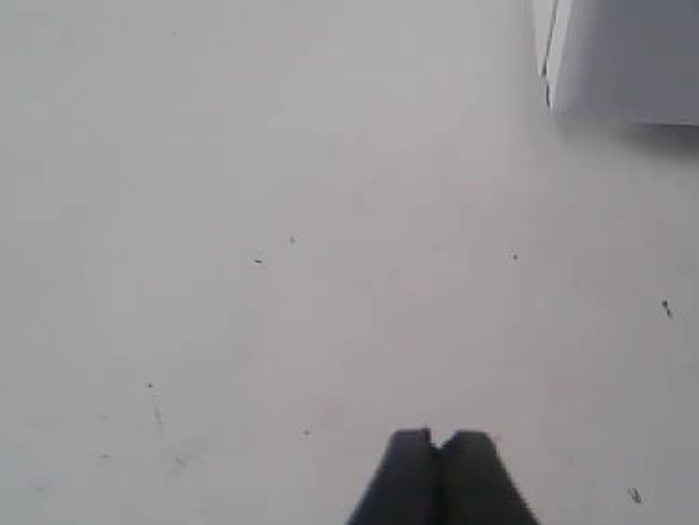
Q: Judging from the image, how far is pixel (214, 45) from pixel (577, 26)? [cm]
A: About 17.6 centimetres.
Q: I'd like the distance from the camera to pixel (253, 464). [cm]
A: That's 25.9 centimetres.
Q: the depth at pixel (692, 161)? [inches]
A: Roughly 14.5 inches from the viewpoint.
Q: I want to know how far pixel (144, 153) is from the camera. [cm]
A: Depth: 36.4 centimetres.
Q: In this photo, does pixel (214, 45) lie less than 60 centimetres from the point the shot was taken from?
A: yes
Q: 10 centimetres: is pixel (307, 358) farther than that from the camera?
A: yes
